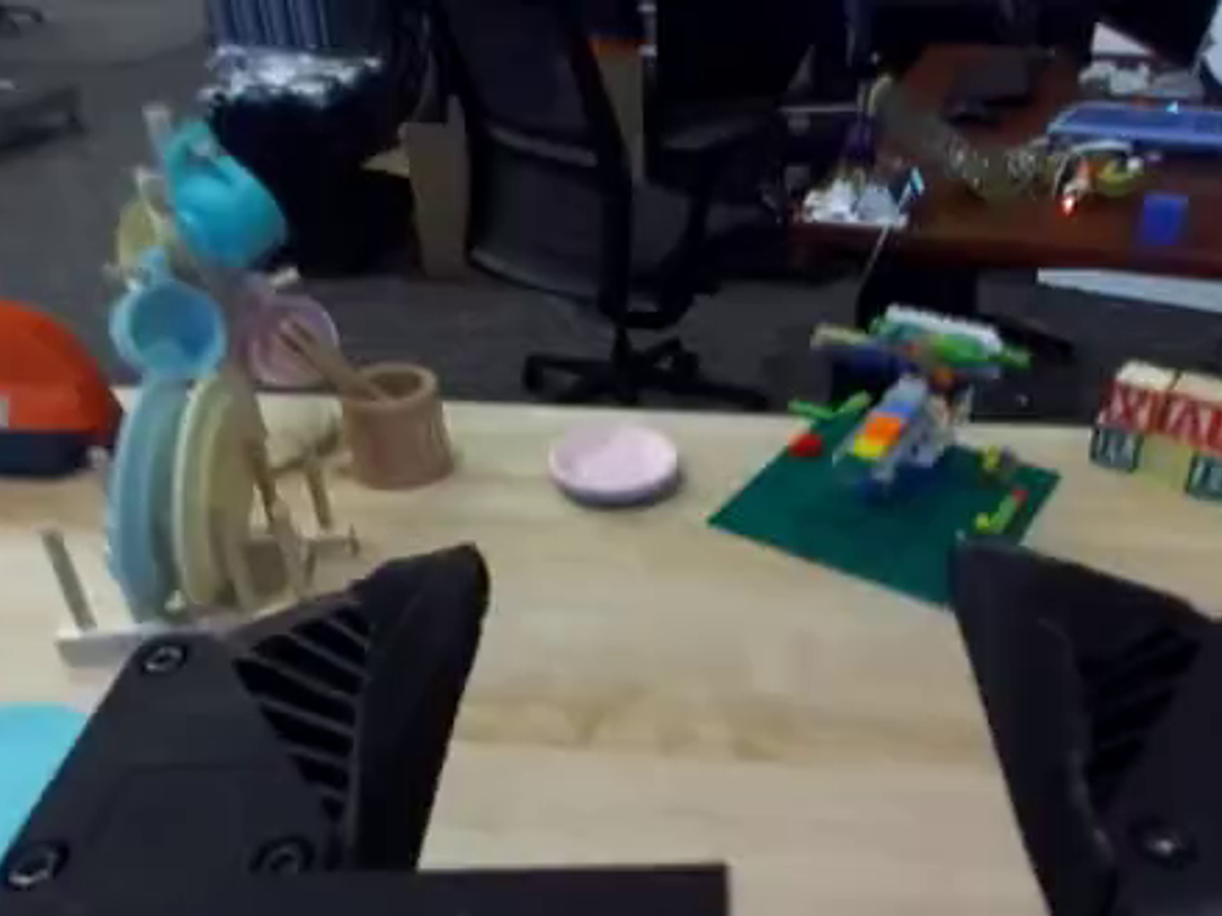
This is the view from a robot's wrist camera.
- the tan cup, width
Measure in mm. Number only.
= 56
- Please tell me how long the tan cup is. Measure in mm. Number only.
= 79
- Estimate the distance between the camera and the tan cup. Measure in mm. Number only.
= 606
